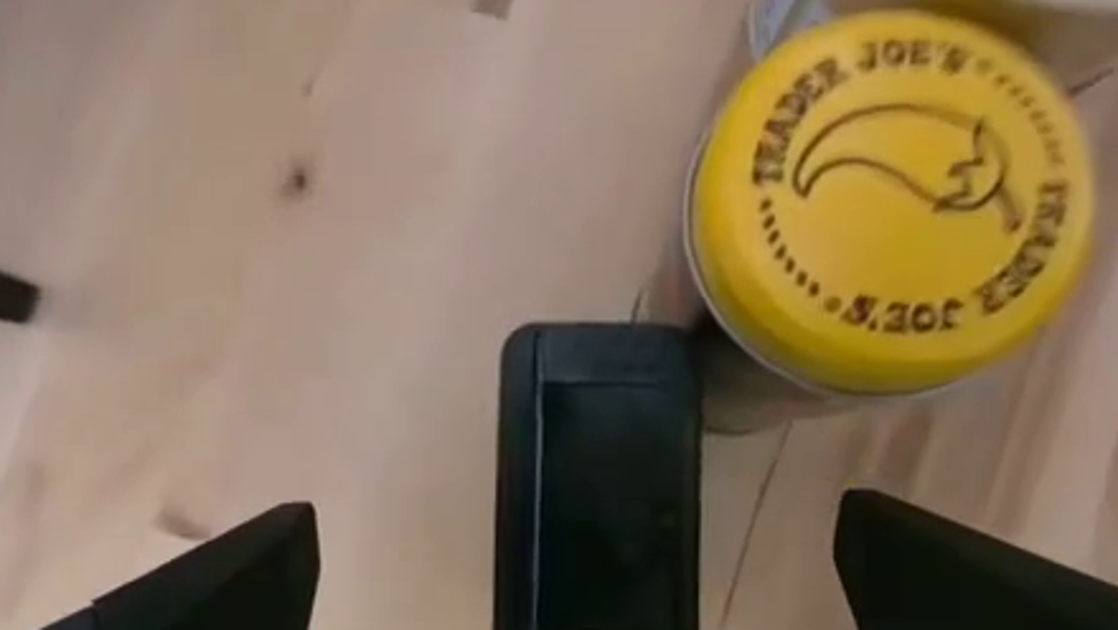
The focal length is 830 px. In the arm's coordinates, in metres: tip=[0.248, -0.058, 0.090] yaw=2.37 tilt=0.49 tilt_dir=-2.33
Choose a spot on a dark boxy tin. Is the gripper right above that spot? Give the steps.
Dark boxy tin: at (598, 514)
Going straight down, the gripper lands at: (569, 536)
Gap right in the image: about 0.005 m
Gap up in the image: about 0.003 m
Image right, in the arm's axes = (cos(yaw), sin(yaw)) = (cos(2.37), sin(2.37)) = (-0.717, 0.697)
Image up, in the arm's axes = (-sin(yaw), cos(yaw)) = (-0.697, -0.717)
Move = gap right * image right + gap up * image up = 0.005 * (-0.717, 0.697) + 0.003 * (-0.697, -0.717) = (-0.006, 0.001) m
Goal = tip + move = (0.248, -0.058) + (-0.006, 0.001) = (0.242, -0.057) m
Length of the move = sqrt((-0.006)^2 + 0.001^2) = 0.006 m
Lined up (within 0.02 m)? 0.006 < 0.02, so yes
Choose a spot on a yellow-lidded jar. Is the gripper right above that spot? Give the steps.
Yellow-lidded jar: at (895, 196)
Going straight down, the gripper lands at: (569, 536)
Gap right in the image: about 0.038 m
Gap up in the image: about 0.041 m
Image right, in the arm's axes = (cos(yaw), sin(yaw)) = (cos(2.37), sin(2.37)) = (-0.717, 0.697)
Image up, in the arm's axes = (-sin(yaw), cos(yaw)) = (-0.697, -0.717)
Move = gap right * image right + gap up * image up = 0.038 * (-0.717, 0.697) + 0.041 * (-0.697, -0.717) = (-0.056, -0.003) m
Goal = tip + move = (0.248, -0.058) + (-0.056, -0.003) = (0.192, -0.061) m
Length of the move = sqrt((-0.056)^2 + (-0.003)^2) = 0.056 m
Lined up (within 0.02 m)? 0.056 >= 0.02, so no
